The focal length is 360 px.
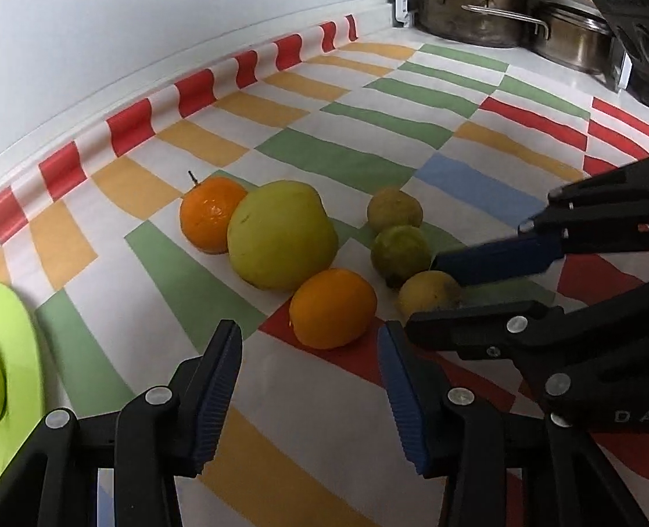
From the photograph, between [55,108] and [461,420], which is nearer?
[461,420]

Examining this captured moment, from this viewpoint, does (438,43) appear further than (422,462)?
Yes

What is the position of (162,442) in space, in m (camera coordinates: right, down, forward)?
(-0.035, 0.040, 0.065)

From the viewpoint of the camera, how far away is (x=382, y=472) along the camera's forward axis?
0.369ft

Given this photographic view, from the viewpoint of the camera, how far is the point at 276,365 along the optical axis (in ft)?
0.472

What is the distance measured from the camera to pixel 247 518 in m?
0.102

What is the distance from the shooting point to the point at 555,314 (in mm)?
94

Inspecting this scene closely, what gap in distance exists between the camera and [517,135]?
254mm

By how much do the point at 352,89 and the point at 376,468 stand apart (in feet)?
1.050

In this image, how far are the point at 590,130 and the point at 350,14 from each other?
0.356 metres

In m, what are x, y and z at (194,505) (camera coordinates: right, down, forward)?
(-0.046, 0.091, 0.104)

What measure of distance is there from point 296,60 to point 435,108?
0.193 meters

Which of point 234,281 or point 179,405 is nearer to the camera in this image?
point 179,405

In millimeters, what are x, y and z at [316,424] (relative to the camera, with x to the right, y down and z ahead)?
(-3, 62, 126)

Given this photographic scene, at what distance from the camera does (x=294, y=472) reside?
0.375 ft

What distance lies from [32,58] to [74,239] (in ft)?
0.519

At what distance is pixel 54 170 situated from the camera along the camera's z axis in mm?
221

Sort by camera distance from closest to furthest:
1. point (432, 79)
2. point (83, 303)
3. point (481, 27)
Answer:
point (83, 303) → point (432, 79) → point (481, 27)

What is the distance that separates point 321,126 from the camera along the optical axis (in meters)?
0.272

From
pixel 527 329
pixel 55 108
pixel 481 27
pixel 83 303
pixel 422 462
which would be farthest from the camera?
pixel 481 27

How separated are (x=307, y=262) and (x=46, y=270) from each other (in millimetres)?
182

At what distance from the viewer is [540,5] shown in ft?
1.282

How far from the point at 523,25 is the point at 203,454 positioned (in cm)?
65.6
